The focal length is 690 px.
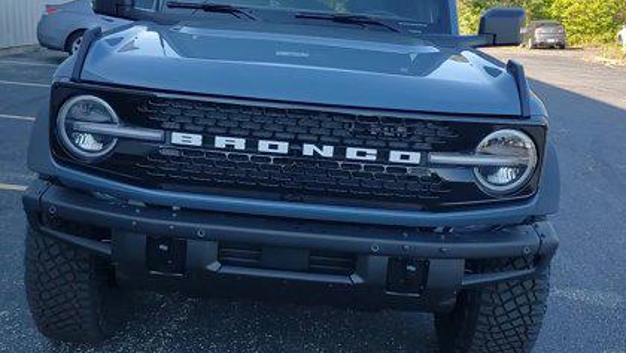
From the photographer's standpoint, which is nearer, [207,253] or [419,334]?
[207,253]

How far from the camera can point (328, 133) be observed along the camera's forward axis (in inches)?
91.8

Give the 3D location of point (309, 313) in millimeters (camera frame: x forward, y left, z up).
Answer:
(3528, 19, -691)

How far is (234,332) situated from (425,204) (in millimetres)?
1301

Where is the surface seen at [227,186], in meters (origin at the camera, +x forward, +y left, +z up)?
(2.37, 0.29, -0.04)

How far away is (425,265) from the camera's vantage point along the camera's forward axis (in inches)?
92.6

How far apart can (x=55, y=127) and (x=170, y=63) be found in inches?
18.1

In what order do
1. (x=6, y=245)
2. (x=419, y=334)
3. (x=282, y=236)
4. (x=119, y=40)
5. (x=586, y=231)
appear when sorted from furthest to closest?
1. (x=586, y=231)
2. (x=6, y=245)
3. (x=419, y=334)
4. (x=119, y=40)
5. (x=282, y=236)

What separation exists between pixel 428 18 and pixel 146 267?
7.22ft

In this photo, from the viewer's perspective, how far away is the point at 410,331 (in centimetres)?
341

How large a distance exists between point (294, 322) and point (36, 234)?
133 cm

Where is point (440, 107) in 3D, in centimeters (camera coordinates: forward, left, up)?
(233, -43, 23)

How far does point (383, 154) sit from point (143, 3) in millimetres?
3248

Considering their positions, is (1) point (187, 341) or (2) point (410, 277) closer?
(2) point (410, 277)

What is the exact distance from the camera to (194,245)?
7.53 feet

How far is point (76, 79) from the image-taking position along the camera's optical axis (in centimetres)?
238

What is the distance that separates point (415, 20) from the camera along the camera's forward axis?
3759 mm

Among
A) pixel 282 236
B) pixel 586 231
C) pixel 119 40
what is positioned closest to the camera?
pixel 282 236

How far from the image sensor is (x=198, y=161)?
7.69ft

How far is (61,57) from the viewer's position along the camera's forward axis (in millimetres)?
15482

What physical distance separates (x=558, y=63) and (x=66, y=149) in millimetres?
24903

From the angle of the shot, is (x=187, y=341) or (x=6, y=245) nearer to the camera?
(x=187, y=341)

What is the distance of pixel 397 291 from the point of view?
7.82ft
